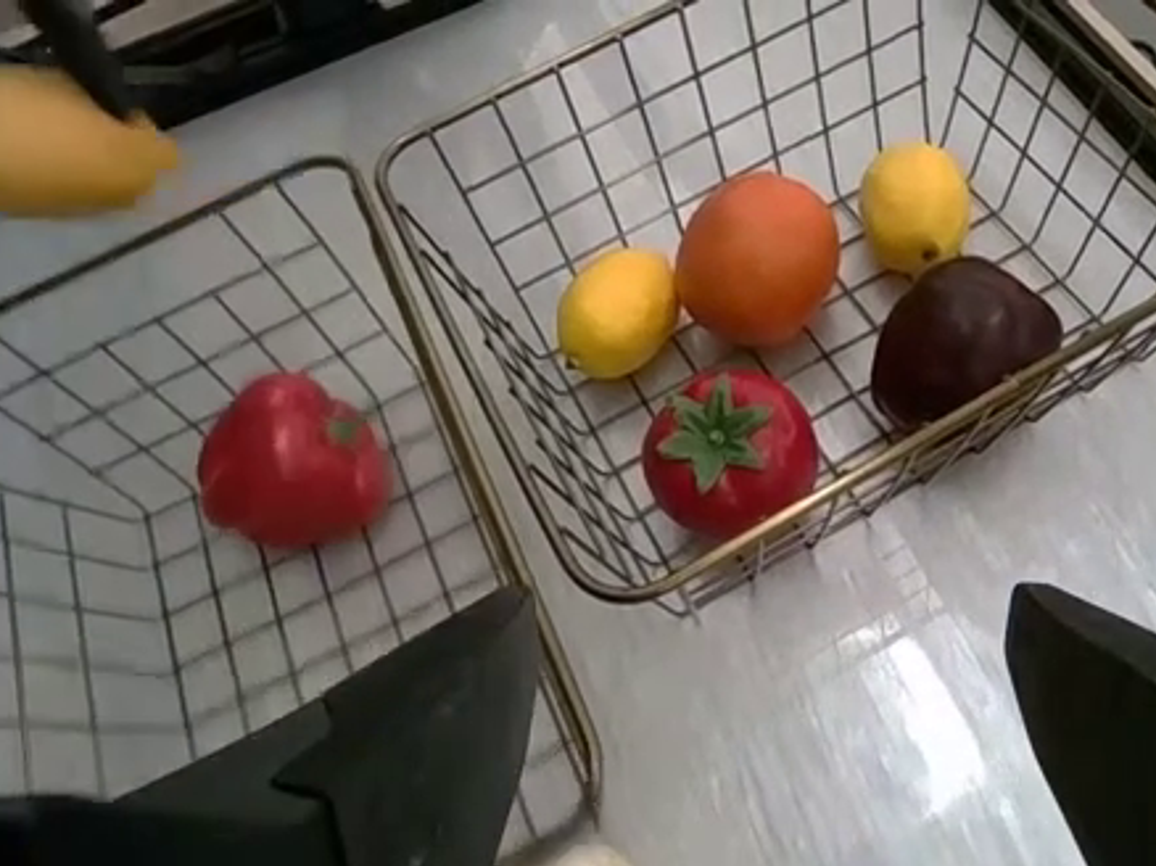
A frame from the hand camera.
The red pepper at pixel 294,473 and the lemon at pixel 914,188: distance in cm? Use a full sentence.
Between the red pepper at pixel 294,473 and the lemon at pixel 914,188, the distance is 29.9 centimetres.
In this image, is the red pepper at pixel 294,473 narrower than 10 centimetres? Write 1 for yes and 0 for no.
1
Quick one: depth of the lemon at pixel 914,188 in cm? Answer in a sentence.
The distance between the camera and the lemon at pixel 914,188 comes out to 39.2 centimetres.
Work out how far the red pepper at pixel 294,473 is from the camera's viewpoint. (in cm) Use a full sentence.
In camera coordinates, the red pepper at pixel 294,473 has a depth of 35.1 centimetres.
